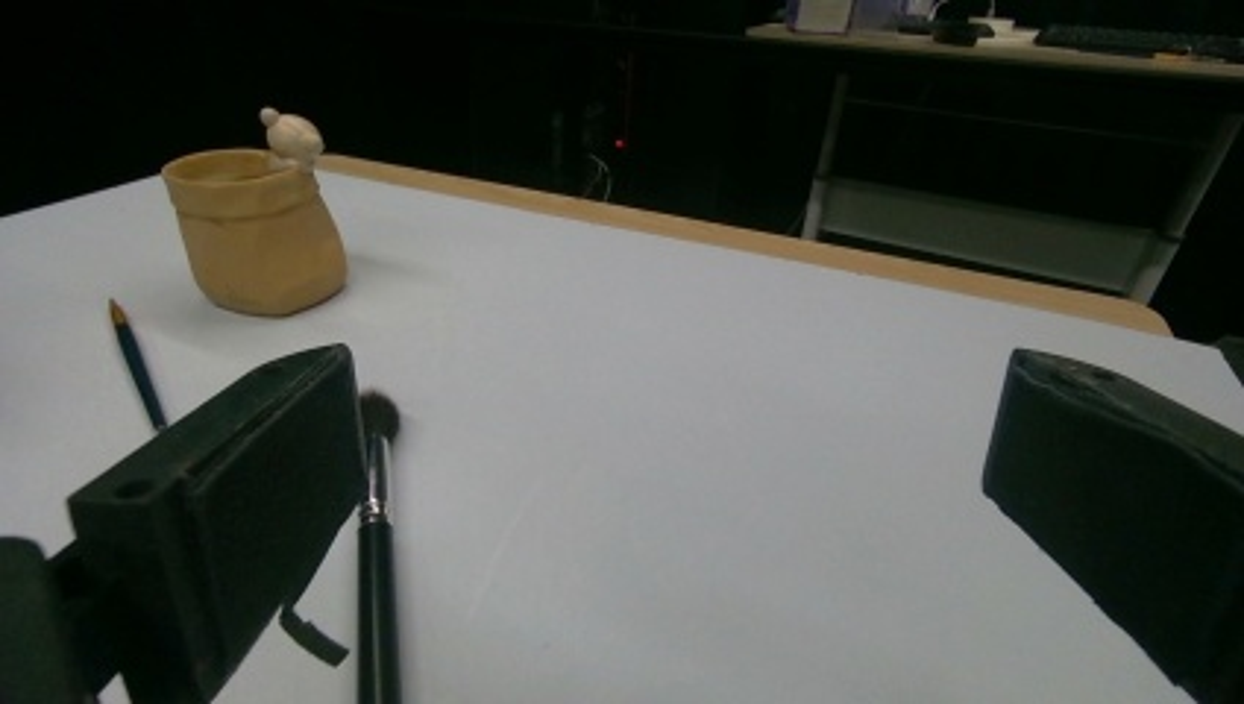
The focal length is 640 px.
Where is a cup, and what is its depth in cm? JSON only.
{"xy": [265, 253], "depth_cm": 34.4}
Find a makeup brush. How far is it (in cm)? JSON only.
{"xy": [377, 599], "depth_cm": 19.5}
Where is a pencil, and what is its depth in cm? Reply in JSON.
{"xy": [127, 341], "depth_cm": 32.8}
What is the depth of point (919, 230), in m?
1.595
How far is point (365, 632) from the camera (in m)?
0.187
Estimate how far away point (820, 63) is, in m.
1.044
